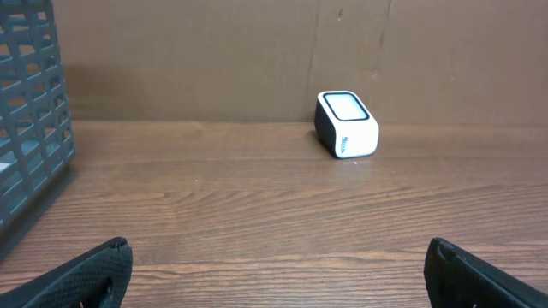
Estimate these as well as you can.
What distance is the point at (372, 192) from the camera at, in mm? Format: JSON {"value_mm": 420}
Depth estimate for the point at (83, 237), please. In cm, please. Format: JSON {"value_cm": 31.1}
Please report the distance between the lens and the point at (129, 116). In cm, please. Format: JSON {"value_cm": 60.6}
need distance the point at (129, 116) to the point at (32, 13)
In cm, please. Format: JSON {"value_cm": 34.1}
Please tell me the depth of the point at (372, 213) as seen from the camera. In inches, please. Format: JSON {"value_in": 15.0}
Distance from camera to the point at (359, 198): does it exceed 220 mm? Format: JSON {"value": true}
